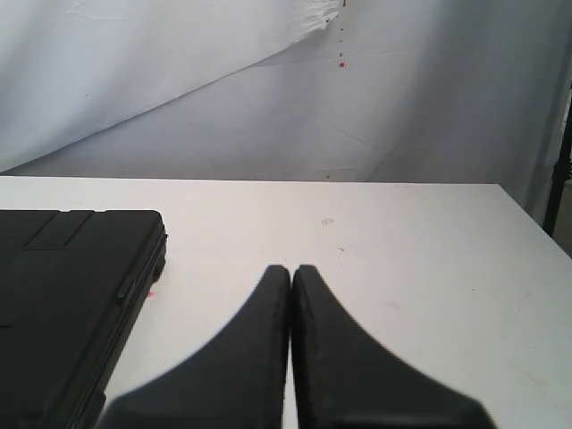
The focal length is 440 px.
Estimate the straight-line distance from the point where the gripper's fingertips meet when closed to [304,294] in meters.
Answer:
0.026

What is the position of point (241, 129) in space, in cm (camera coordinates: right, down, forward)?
(-9.7, -15.0, 97.2)

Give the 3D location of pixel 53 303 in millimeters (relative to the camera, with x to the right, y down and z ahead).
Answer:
(-181, 83, 347)

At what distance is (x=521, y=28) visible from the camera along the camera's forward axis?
867mm

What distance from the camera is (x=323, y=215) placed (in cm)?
60.4

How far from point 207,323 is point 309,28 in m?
0.645

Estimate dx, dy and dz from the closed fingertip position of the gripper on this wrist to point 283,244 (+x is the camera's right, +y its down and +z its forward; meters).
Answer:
(-0.004, 0.024, 0.417)

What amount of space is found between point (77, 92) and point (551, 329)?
91.0cm

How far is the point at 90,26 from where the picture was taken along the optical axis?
862 millimetres

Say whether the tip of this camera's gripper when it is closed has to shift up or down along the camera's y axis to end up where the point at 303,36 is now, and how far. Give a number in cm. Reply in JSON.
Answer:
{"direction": "up", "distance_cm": 35.0}

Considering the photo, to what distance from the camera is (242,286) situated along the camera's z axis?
1.513 feet

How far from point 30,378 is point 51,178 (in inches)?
19.77

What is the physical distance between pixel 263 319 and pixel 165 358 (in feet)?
1.061

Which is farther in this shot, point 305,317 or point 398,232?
point 398,232

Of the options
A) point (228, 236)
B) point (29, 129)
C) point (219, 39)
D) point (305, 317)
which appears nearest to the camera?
point (305, 317)

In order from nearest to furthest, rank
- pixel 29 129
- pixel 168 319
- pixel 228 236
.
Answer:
pixel 168 319
pixel 228 236
pixel 29 129

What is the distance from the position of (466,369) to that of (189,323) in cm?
24.4

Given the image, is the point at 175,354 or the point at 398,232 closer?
the point at 175,354

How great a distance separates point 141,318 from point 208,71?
2.022ft

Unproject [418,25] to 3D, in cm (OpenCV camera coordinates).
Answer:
(26.4, -34.0, 87.9)

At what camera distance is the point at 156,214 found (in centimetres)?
48.4

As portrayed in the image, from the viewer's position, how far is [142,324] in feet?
1.343

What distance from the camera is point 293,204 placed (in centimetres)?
63.4

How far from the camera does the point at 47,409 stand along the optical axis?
262mm

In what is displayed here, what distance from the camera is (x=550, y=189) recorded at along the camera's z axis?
995 millimetres

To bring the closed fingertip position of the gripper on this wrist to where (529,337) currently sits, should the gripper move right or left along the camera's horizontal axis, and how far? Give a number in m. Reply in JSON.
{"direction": "right", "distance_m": 0.217}

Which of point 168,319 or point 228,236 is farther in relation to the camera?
point 228,236
